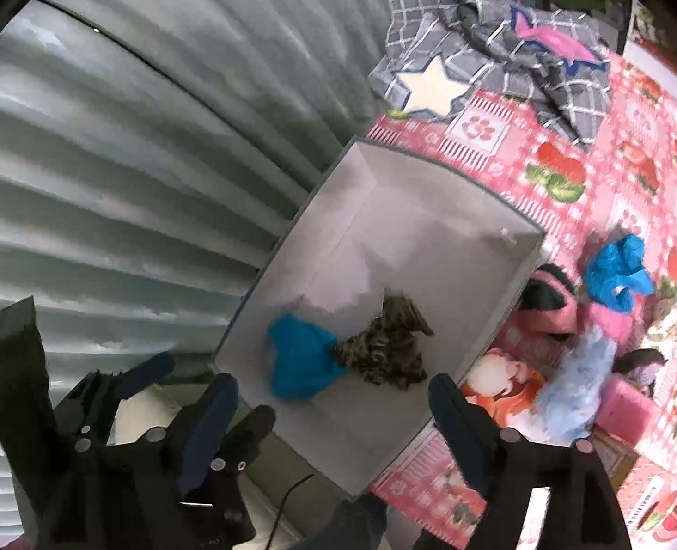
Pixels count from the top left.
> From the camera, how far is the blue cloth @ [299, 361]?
286 mm
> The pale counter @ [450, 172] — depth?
I can't answer that: there isn't a pale counter in the photo.
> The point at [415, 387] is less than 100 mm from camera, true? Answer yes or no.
no
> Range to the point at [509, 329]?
262 mm
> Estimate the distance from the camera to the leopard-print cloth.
269 mm
